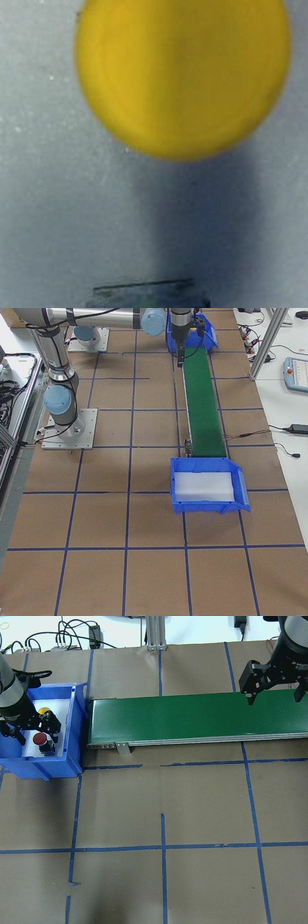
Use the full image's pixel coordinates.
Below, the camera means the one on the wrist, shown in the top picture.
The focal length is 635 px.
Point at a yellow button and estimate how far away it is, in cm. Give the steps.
Position in the image: (182, 45)
Edge pixels: (76, 47), (290, 47)
Span in pixels = 290 - 76 = 214 px
Physical span ≈ 3.8 cm
Distance = focal length × physical span / span in pixels = 635 × 3.8 / 214 = 11.3 cm
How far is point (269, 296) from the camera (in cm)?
20.5
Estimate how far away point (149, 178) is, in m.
0.193
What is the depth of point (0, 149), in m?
0.189
